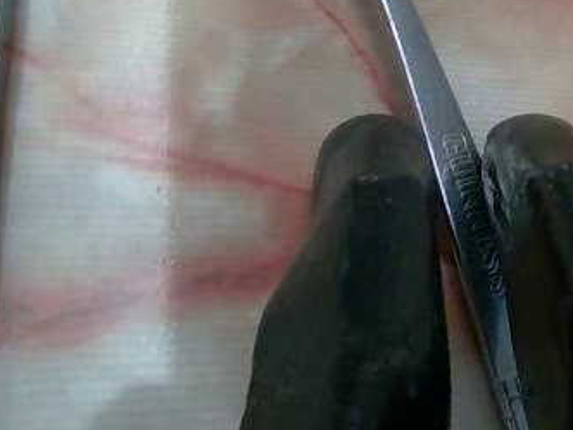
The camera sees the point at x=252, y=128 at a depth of 10.3 cm.
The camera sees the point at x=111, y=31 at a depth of 10.3 cm.
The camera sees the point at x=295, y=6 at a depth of 11.1 cm.
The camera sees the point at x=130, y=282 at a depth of 9.2 cm.
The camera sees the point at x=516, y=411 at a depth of 9.2 cm.
